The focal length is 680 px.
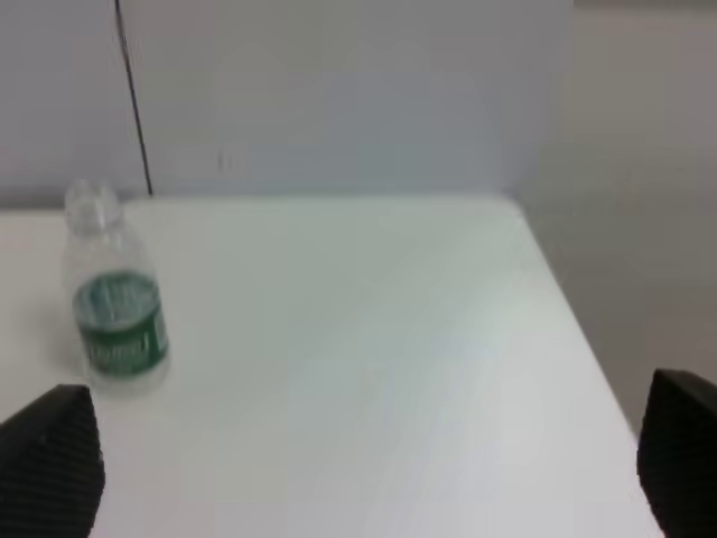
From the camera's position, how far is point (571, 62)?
0.714 m

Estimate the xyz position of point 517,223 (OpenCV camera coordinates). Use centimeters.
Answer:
(18.3, -5.4, 80.0)

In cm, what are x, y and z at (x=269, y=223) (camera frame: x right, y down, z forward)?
(-9.7, -4.8, 72.0)

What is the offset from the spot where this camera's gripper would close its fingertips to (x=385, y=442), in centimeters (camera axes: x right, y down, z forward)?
(1.6, 9.8, 38.5)

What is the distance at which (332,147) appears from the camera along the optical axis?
29.22 inches

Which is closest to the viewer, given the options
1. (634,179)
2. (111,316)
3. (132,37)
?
(111,316)

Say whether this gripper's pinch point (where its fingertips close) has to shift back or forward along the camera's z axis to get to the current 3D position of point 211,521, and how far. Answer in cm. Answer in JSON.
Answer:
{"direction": "forward", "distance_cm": 31.1}

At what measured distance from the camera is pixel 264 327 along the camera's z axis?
1.921 ft

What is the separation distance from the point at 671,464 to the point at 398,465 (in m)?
0.393

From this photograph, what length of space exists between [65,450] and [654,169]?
32.77 inches

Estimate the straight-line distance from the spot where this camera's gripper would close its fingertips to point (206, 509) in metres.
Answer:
0.355

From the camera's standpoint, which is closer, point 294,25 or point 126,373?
point 126,373

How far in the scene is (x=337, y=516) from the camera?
44.9 cm

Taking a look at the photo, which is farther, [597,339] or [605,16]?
[597,339]

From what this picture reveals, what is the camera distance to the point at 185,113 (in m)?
0.698

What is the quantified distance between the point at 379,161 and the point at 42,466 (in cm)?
68.1

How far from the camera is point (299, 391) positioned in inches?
20.96

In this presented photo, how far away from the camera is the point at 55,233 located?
2.117ft

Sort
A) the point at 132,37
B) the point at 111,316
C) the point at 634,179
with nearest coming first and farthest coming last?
1. the point at 111,316
2. the point at 132,37
3. the point at 634,179

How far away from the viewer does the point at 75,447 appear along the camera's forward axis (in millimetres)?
109

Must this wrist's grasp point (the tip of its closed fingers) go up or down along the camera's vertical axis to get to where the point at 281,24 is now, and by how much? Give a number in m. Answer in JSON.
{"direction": "up", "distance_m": 0.264}

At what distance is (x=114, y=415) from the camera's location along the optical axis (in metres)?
0.486

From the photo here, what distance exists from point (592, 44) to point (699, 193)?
0.274m

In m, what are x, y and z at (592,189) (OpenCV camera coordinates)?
(0.278, -0.096, 0.827)

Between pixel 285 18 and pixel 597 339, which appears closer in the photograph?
pixel 285 18

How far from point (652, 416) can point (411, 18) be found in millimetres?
611

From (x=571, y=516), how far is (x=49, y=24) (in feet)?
1.977
